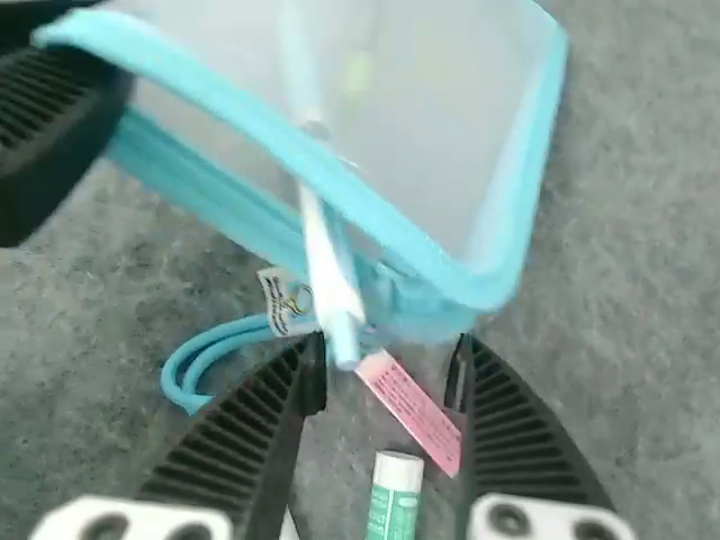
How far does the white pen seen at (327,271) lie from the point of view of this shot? 125 mm.
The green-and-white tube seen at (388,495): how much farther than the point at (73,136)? 96 mm.
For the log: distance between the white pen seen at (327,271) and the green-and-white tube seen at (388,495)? 117 mm.
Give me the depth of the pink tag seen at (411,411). 215 mm.
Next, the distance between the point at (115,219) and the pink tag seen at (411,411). 156 mm.
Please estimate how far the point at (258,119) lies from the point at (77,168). 41 mm.
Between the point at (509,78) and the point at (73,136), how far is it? 198 mm.
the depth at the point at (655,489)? 223 mm.
